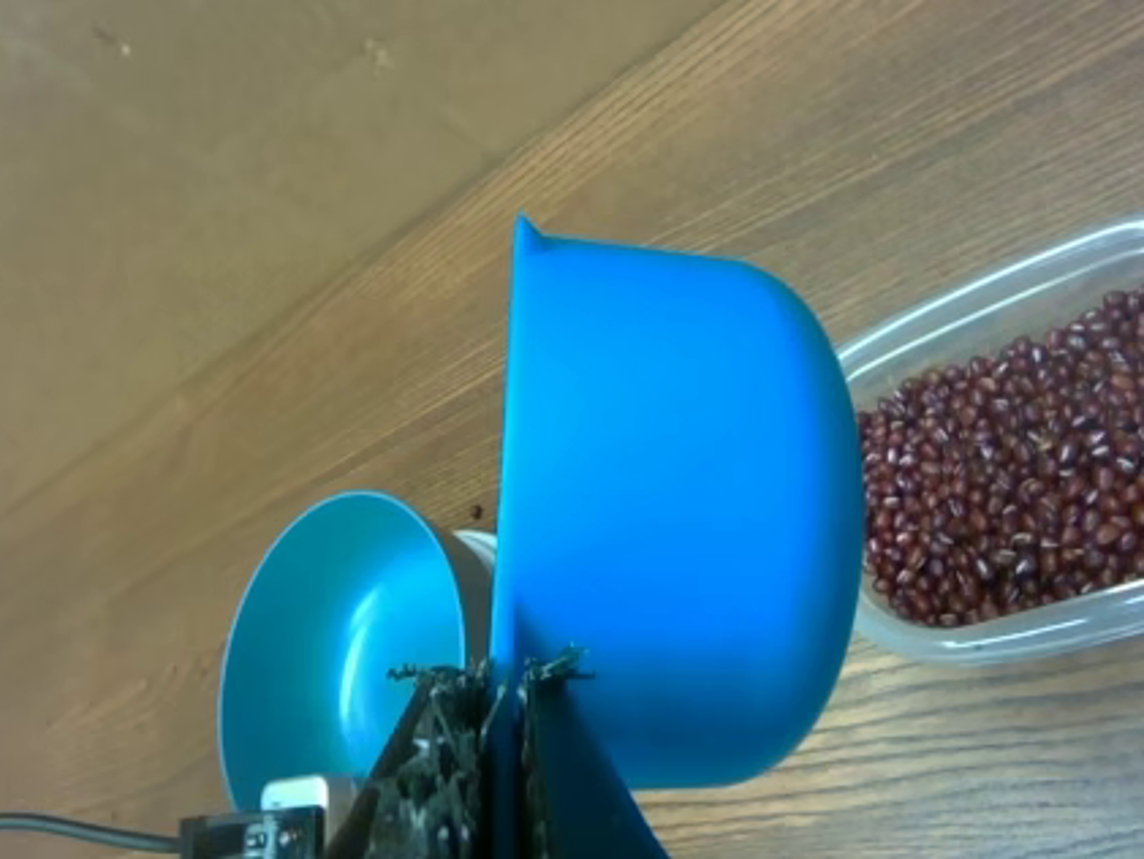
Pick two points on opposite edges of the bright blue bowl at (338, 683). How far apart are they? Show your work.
Real size: about 15.1 cm
Edges: (221, 766), (433, 530)
Apparent size = sqrt((433 - 221)^2 + (766 - 530)^2) = 317 px
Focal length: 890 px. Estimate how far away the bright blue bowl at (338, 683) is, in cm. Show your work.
Distance from the camera = focal length * real size / apparent size = 890 * 15.1 / 317 = 42.4 cm
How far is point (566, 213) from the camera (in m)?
0.542
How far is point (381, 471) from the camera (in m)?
0.574
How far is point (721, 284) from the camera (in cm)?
11.6
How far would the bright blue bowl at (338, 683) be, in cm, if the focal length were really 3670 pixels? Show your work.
Distance from the camera = focal length * real size / apparent size = 3670 * 15.1 / 317 = 174.8 cm
